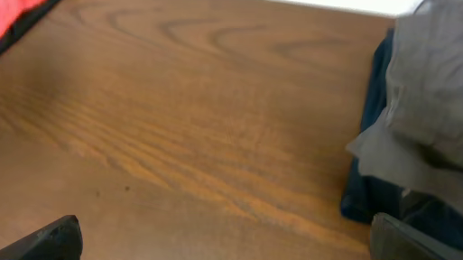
Relative move from jaws to the grey-olive garment located at (x=451, y=69), in inches? No need to be exact.

Right: 9in / up: 0in / forward: 9in.

